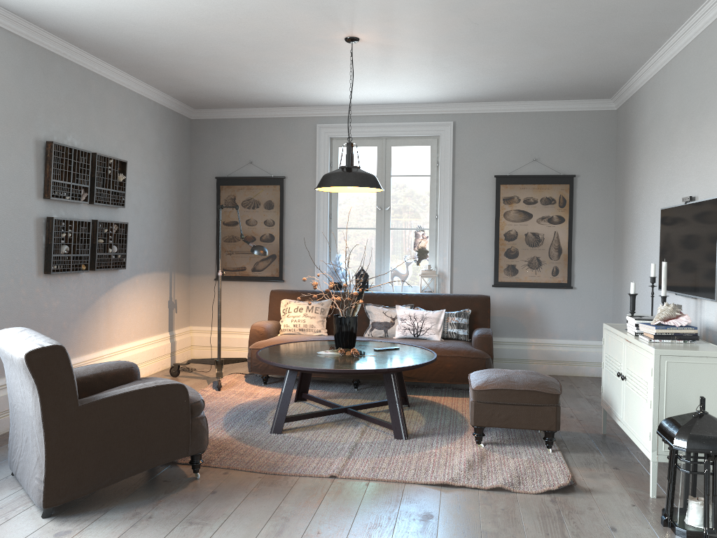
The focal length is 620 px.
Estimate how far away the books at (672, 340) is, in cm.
346.8
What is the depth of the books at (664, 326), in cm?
345.8
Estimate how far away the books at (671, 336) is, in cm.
345.8
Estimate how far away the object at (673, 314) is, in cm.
346.2
